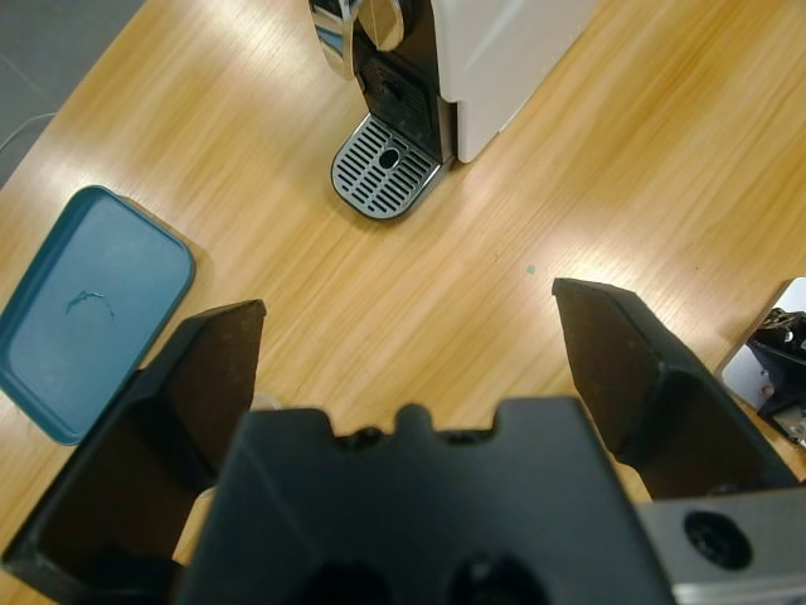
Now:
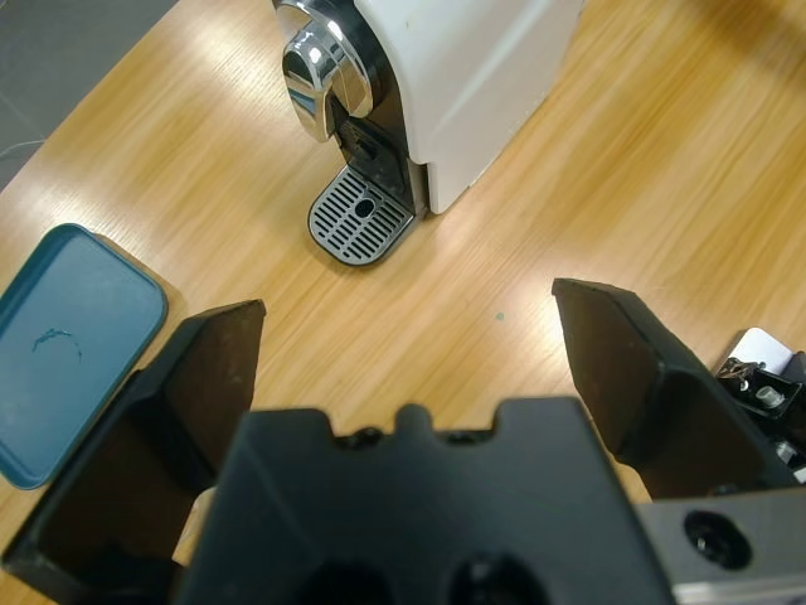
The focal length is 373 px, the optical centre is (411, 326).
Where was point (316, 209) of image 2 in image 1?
[339, 162]
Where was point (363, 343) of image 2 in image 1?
[389, 300]
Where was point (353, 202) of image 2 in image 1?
[377, 152]
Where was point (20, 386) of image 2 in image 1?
[57, 347]
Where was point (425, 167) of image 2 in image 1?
[455, 106]
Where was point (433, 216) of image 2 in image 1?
[461, 165]
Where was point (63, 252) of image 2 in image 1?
[90, 214]
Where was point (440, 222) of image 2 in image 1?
[468, 171]
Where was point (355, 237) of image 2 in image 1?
[380, 190]
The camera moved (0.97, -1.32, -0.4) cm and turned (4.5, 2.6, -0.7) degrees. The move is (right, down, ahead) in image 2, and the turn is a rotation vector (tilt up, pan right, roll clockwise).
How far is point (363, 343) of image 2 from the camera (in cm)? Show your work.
In image 1: (389, 300)
Lens distortion: small
Without the rotation = (389, 300) rotated by (-4.5, -2.6, 0.7) degrees = (372, 329)
Disparity in y = 329 - 343 = -14 px
Pixels from centre = 329 - 326 = 3 px
Depth = (focal length * move down - pixels from centre * move ahead) / disparity = (373 * (-1.32) - 3 * (-0.4)) / (-14) = (-492.36 - (-1.2)) / (-14) = -491.16 / (-14) = 35.1 cm
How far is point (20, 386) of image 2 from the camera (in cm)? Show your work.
In image 1: (57, 347)
Lens distortion: too large to triangulate
Depth by eye ≈ 37.0 cm
